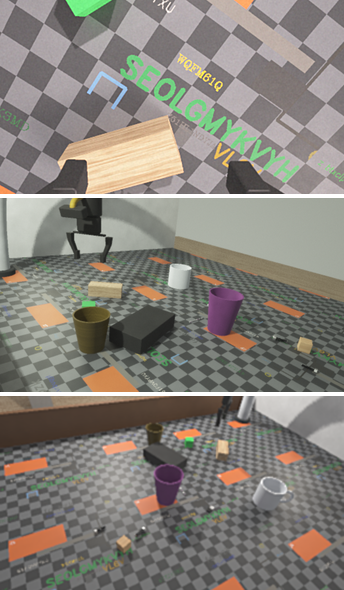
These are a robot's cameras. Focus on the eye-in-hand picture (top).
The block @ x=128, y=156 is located 0.095m from the end effector's fingertips.
